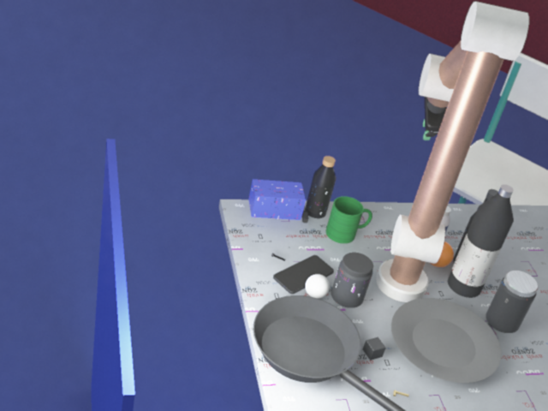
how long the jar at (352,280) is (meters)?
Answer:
0.13 metres.
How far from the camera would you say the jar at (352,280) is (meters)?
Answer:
1.87 metres.
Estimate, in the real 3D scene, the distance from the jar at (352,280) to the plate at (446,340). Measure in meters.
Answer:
0.26 metres.
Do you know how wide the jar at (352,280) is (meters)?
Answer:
0.08 metres.
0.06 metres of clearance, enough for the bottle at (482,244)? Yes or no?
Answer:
No.
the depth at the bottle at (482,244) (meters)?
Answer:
1.93 metres.
